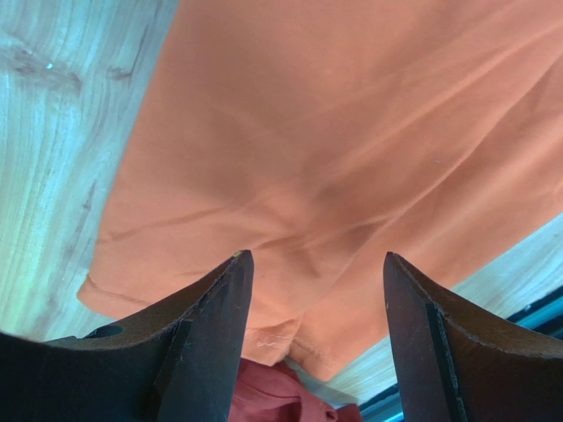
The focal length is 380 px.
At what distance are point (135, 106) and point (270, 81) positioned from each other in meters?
0.058

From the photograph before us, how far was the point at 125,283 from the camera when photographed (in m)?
0.224

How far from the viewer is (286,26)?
0.456 feet

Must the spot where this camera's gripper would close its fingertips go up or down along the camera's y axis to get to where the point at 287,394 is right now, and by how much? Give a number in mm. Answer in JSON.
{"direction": "down", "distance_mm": 86}

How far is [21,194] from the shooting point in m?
0.199

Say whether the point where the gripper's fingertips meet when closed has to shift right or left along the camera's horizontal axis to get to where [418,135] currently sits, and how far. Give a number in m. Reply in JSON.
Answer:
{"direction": "right", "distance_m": 0.045}

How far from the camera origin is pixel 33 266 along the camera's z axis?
234 millimetres

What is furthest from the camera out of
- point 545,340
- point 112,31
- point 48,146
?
point 48,146

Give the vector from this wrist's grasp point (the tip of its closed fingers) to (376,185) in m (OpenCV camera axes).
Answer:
(0.031, -0.033, 0.031)

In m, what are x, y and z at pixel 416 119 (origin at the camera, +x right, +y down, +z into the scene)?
(0.057, -0.039, 0.156)

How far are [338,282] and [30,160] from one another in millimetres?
166

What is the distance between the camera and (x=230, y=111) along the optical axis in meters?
0.162

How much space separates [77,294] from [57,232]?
0.136 ft

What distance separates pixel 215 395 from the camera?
10.0 cm

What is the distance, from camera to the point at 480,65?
0.140 m

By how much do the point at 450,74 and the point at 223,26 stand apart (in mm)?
88

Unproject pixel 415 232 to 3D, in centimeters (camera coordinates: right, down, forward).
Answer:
(7.1, 1.1, 19.6)

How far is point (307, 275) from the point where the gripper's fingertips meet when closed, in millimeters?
71

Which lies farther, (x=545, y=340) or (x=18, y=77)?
(x=18, y=77)

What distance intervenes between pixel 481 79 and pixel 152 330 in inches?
5.70

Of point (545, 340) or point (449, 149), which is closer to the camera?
point (545, 340)

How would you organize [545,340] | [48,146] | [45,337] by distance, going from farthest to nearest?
[45,337], [48,146], [545,340]

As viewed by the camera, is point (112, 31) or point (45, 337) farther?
point (45, 337)

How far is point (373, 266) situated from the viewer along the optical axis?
0.701ft

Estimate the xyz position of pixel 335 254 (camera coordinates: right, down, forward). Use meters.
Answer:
(0.030, 0.024, 0.206)

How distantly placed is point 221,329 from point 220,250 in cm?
11.0

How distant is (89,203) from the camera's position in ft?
0.654
